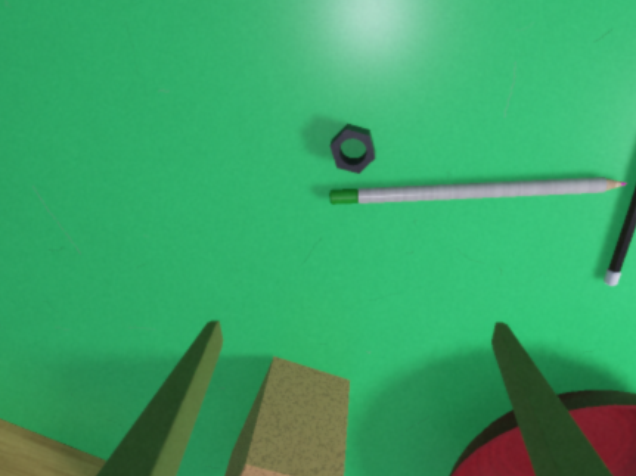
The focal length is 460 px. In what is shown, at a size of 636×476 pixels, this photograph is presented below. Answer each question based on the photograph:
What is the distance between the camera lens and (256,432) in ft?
0.82

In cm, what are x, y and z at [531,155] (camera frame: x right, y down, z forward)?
(10.5, -4.0, 21.8)

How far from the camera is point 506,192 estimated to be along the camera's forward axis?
22.0 cm

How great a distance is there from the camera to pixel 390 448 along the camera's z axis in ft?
1.11

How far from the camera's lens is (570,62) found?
0.644 feet

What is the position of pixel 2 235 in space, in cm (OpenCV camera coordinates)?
(-17.3, 0.0, 27.7)

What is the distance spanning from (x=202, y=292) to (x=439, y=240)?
0.467ft

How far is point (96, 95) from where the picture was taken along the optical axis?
230mm

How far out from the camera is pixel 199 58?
0.709 feet

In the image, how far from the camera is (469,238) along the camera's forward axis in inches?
9.59

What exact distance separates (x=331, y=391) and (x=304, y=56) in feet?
0.65

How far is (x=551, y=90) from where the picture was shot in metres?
0.20
